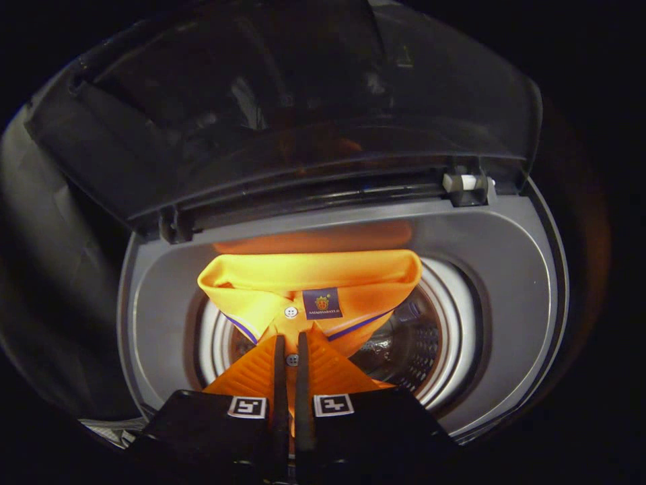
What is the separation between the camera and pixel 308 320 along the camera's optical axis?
140 mm

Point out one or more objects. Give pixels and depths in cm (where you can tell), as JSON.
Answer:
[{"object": "orange polo shirt", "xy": [318, 283], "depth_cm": 15.5}, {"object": "perforated drum", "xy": [414, 343]}, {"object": "washing machine", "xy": [500, 269]}, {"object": "dark translucent lid", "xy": [272, 115]}]

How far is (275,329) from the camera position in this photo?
135 millimetres

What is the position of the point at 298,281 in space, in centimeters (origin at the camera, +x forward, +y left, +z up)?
(15.4, 1.7, -3.2)

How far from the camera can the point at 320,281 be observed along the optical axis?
15.5 cm

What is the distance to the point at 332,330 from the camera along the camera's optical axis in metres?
0.137

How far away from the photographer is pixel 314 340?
0.122 meters

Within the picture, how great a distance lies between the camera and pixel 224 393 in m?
0.065

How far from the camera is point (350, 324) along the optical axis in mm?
140

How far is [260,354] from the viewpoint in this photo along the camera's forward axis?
106 mm
